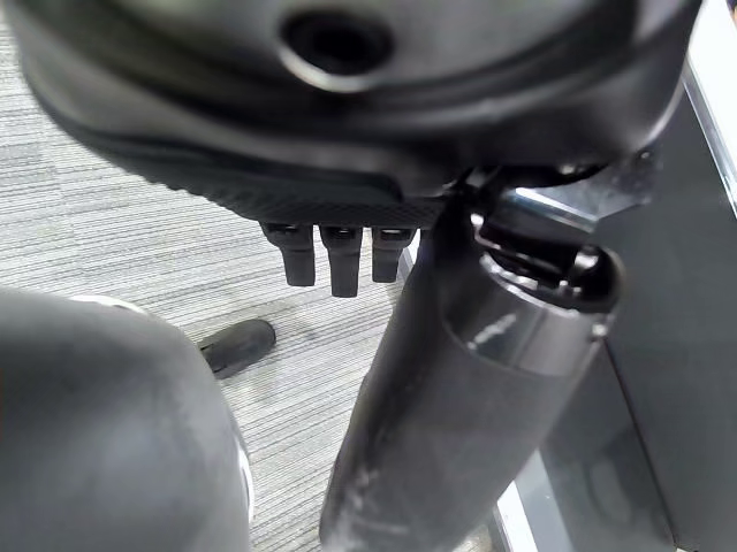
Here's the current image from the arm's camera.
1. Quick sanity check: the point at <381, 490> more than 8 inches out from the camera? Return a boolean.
false
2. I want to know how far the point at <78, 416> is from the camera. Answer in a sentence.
The point at <78, 416> lies at roughly 3.6 inches from the camera.
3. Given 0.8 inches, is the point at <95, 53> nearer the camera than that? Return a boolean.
false
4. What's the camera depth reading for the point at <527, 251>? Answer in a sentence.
In camera coordinates, the point at <527, 251> has a depth of 2.5 inches.
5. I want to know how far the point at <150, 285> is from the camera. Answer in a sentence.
The distance from the camera to the point at <150, 285> comes out to 21.4 inches.
